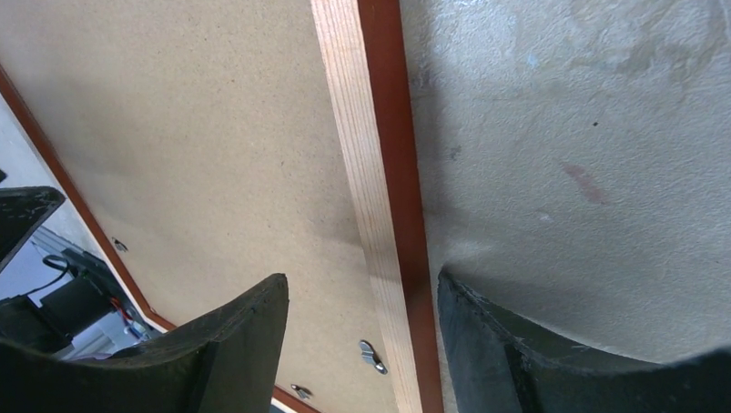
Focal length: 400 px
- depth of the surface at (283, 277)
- 13.7 cm
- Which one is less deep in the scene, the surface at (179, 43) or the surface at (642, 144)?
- the surface at (642, 144)
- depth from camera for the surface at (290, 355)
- 26.3 cm
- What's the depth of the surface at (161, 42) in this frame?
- 17.2 cm
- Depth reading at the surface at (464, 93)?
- 10.8 cm
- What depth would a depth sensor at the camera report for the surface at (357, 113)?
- 11.4 cm
